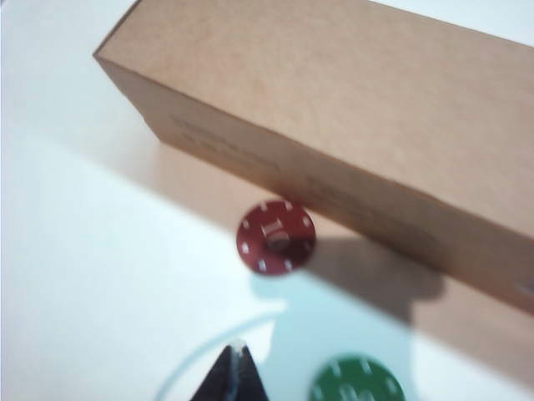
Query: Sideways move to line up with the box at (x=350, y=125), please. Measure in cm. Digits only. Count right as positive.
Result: 3.4
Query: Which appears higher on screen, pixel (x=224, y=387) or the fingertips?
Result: the fingertips
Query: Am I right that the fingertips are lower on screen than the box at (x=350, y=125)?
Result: yes
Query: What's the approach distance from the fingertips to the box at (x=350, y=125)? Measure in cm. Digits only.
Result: 5.7
